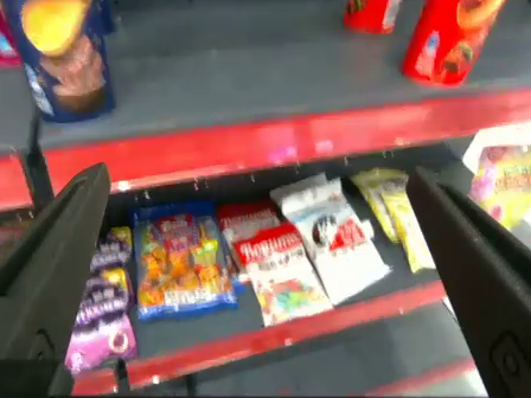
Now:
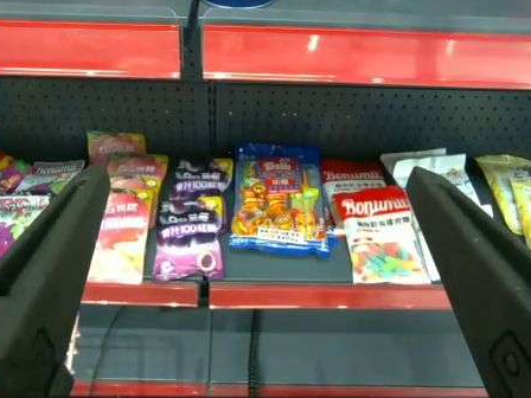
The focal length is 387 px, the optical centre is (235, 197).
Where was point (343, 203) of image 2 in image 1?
[241, 248]
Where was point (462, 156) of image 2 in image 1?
[338, 181]
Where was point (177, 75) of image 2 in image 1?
[28, 201]
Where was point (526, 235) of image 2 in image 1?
[403, 240]
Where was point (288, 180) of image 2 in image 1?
[186, 237]
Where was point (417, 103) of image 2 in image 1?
hidden
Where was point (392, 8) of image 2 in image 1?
[224, 103]
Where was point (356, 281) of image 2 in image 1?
[267, 323]
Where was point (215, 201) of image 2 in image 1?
[117, 275]
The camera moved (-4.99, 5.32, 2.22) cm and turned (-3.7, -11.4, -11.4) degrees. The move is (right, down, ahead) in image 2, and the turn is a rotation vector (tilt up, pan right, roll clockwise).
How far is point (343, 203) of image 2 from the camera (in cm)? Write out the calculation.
In image 1: (241, 248)
Lens distortion: small
Without the rotation = (241, 248) rotated by (3.7, 11.4, 11.4) degrees = (311, 232)
Disparity in x = 311 - 343 = -32 px
Pixels from centre = 311 - 235 = 76 px
Depth = (focal length * move right - pixels from centre * move ahead) / disparity = (387 * (-4.99) - 76 * 2.22) / (-32) = (-1931.13 - 168.72) / (-32) = -2099.85 / (-32) = 65.6 cm
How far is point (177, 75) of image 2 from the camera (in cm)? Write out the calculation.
In image 1: (28, 201)
Lens distortion: small
Without the rotation = (28, 201) rotated by (3.7, 11.4, 11.4) degrees = (123, 146)
Disparity in y = 146 - 75 = 71 px
Pixels from centre = 146 - 197 = -51 px
Depth = (focal length * move down - pixels from centre * move ahead) / disparity = (387 * 5.32 - (-51) * 2.22) / 71 = (2058.84 - (-113.22)) / 71 = 2172.06 / 71 = 30.6 cm
